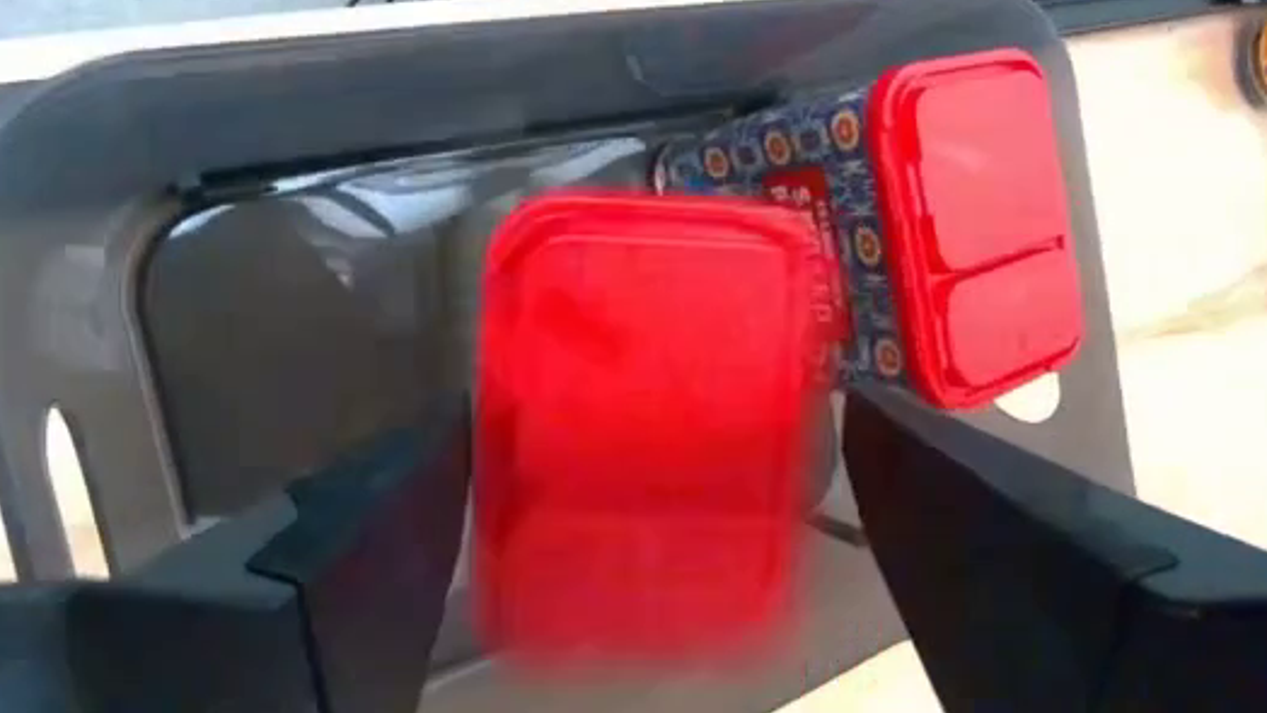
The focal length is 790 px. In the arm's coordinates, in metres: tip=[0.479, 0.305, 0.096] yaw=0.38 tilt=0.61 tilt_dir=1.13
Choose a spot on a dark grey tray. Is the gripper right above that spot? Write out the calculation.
Dark grey tray: at (233, 201)
Where the gripper would land: (647, 426)
Error right in the image: about -0.049 m
Error up in the image: about 0.041 m
Image right, in the arm's axes = (cos(yaw), sin(yaw)) = (cos(0.38), sin(0.38)) = (0.929, 0.371)
Image up, in the arm's axes = (-sin(yaw), cos(yaw)) = (-0.371, 0.929)
Move = error right * image right + error up * image up = -0.049 * (0.929, 0.371) + 0.041 * (-0.371, 0.929) = (-0.061, 0.020) m
New position = tip + move = (0.479, 0.305) + (-0.061, 0.020) = (0.418, 0.325) m
Distance to move = sqrt((-0.061)^2 + 0.020^2) = 0.064 m
Lined up (within 0.02 m)? 0.064 >= 0.02, so no
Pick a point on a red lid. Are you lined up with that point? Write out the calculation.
Red lid: at (968, 172)
Where the gripper would land: (647, 426)
Error right in the image: about 0.067 m
Error up in the image: about 0.042 m
Image right, in the arm's axes = (cos(yaw), sin(yaw)) = (cos(0.38), sin(0.38)) = (0.929, 0.371)
Image up, in the arm's axes = (-sin(yaw), cos(yaw)) = (-0.371, 0.929)
Move = error right * image right + error up * image up = 0.067 * (0.929, 0.371) + 0.042 * (-0.371, 0.929) = (0.047, 0.064) m
New position = tip + move = (0.479, 0.305) + (0.047, 0.064) = (0.526, 0.369) m
Distance to move = sqrt(0.047^2 + 0.064^2) = 0.079 m
Lined up (within 0.02 m)? 0.079 >= 0.02, so no
